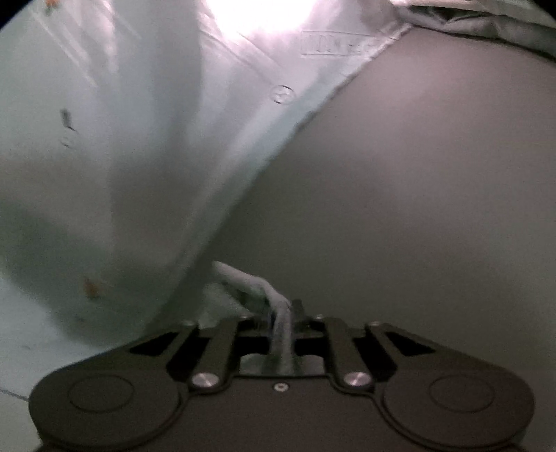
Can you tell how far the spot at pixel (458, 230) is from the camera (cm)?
Its depth is about 14.3cm.

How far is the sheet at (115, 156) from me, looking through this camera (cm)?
I'd estimate 27.2cm.

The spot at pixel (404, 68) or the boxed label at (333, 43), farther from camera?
That's the boxed label at (333, 43).

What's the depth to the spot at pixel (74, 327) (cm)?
The camera is 37.3cm from the spot at pixel (74, 327).

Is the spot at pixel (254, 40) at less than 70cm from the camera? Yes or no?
yes

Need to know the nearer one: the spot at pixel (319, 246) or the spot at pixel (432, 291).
The spot at pixel (432, 291), I think.

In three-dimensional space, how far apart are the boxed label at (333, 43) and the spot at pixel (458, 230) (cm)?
They're about 31.2cm apart.

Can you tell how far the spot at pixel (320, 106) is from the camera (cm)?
Around 32.8cm.

